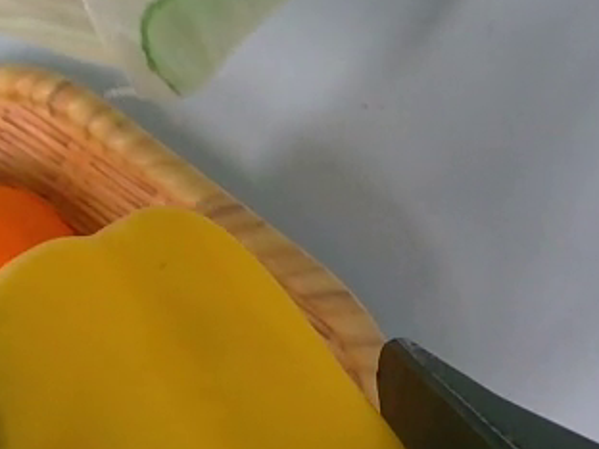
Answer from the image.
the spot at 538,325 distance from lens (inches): 8
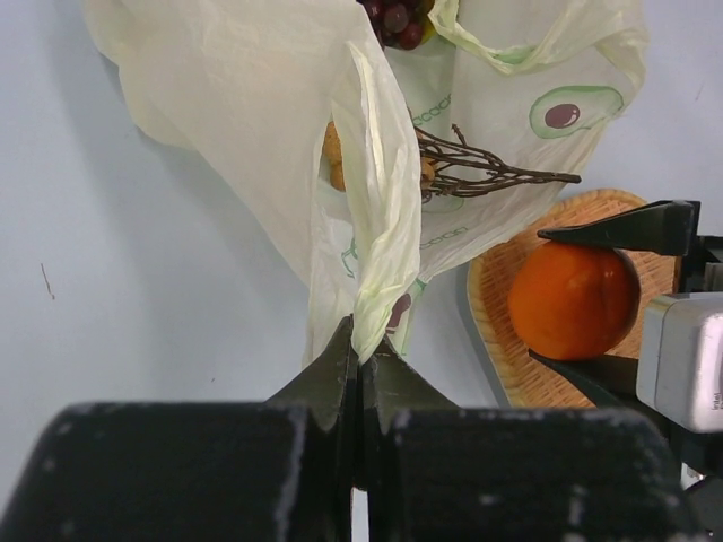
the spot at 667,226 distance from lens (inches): 8
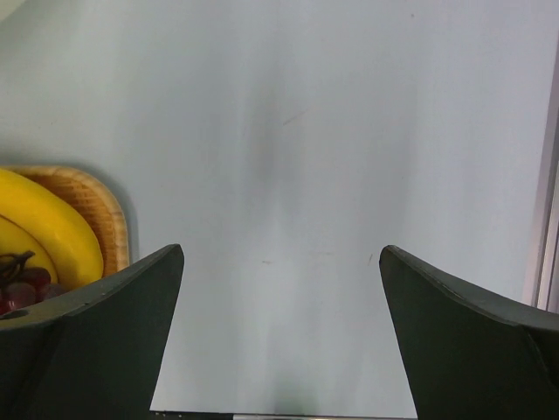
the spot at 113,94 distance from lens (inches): 13
